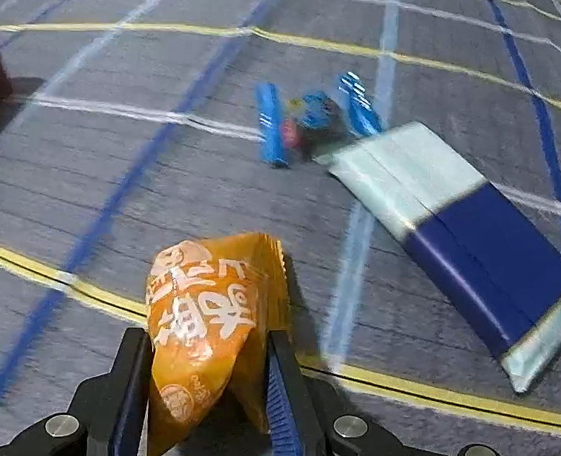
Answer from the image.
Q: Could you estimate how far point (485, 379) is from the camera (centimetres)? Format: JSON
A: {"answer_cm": 13.6}
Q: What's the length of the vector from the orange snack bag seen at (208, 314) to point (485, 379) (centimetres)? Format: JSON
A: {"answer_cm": 10.0}
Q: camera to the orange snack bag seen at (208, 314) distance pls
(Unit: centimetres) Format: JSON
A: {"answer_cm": 10.5}
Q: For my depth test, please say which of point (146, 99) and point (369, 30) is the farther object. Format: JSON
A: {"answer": "point (369, 30)"}
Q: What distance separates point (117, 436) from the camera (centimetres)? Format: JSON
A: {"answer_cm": 7.3}
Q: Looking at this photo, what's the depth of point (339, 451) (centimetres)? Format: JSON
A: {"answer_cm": 7.7}
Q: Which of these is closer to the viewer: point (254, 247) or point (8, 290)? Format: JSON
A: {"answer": "point (254, 247)"}
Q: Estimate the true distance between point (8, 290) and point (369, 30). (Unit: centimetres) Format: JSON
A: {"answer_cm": 28.9}
